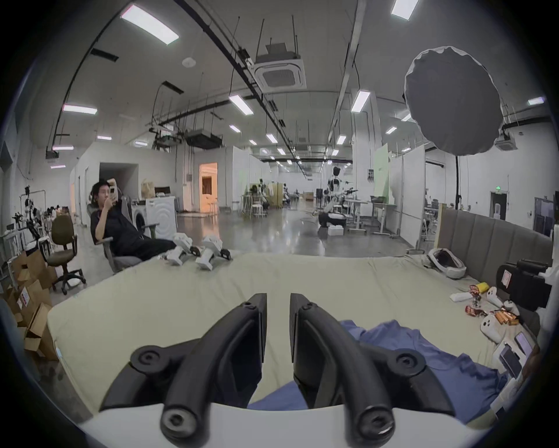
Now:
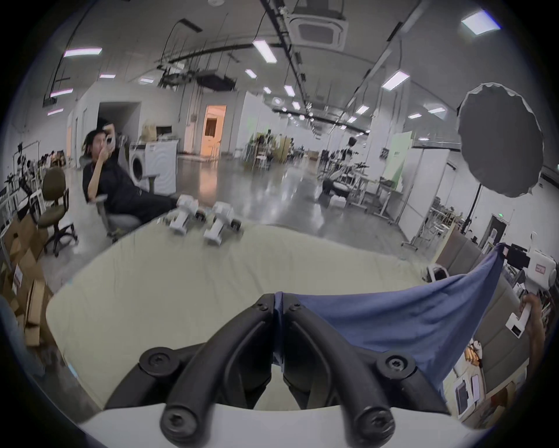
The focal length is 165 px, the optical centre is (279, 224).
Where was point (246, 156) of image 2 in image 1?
[243, 207]
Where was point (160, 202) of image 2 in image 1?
[160, 243]
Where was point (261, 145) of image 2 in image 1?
[255, 195]
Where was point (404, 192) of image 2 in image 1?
[397, 202]
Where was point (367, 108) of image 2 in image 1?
[345, 136]
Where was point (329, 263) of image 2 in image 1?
[316, 272]
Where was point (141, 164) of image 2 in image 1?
[143, 218]
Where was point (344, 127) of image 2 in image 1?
[330, 161]
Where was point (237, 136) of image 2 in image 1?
[232, 189]
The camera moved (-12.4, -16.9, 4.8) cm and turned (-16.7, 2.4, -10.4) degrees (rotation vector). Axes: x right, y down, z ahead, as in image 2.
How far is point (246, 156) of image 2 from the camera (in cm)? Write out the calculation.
In image 1: (243, 207)
Lens distortion: small
Corrected for the turn = (243, 207) rotated by (16.7, -2.4, 10.4) degrees = (241, 147)
Parallax in y = 147 − 156 = -9 px, too small to triangulate
Depth ≈ 625.4 cm
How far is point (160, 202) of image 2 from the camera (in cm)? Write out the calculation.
In image 1: (160, 243)
Lens distortion: too large to triangulate
Depth ≈ 89.8 cm
